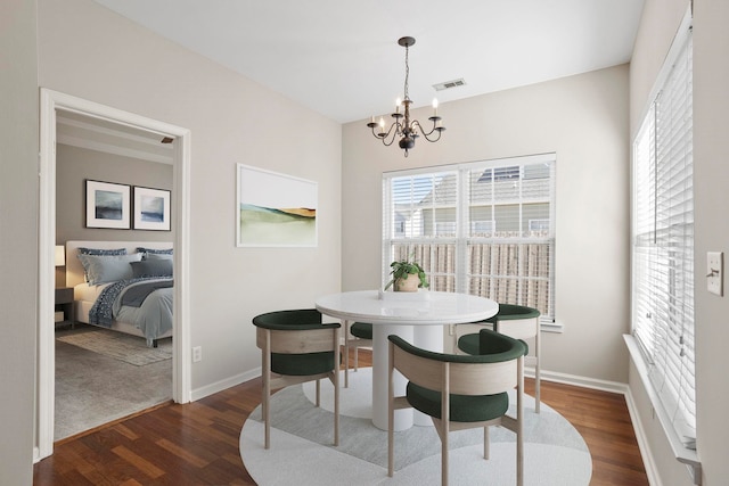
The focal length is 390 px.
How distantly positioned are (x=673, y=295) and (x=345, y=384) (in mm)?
2374

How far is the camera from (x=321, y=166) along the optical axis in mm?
4469

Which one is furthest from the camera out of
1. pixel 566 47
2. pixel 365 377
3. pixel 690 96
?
pixel 365 377

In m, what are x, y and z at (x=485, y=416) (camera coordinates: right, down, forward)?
(0.55, 0.78, 1.76)

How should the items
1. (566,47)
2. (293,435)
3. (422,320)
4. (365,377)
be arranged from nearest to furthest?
(422,320) < (293,435) < (566,47) < (365,377)

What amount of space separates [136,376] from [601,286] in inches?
164

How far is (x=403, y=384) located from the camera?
262 centimetres

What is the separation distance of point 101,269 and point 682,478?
6.35 m

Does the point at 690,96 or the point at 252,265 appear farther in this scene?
the point at 252,265

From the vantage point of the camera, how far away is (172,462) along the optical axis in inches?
85.8

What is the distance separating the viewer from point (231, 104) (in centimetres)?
338

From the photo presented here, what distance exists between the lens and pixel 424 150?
4223 mm

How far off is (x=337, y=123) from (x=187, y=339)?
9.73 ft

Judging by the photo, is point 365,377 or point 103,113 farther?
point 365,377

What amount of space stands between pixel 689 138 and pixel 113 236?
273 inches

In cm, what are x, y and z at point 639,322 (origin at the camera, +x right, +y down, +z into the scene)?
(200, 58, 285)

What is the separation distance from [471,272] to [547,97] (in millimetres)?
1790

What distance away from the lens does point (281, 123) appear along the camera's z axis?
3922 millimetres

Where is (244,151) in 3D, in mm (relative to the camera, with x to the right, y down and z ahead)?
(-1074, -815, 3498)

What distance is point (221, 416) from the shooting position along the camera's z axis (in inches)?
109

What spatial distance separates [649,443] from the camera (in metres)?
2.15

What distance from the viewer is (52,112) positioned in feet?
7.50

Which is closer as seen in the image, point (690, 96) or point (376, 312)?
point (690, 96)
